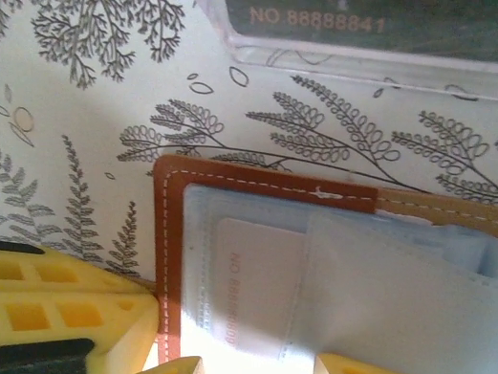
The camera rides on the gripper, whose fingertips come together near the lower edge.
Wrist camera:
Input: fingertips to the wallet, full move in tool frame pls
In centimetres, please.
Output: 1 centimeter to the right; 2 centimeters up; 1 centimeter forward.
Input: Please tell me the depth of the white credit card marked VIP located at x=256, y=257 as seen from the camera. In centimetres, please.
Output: 10 centimeters.
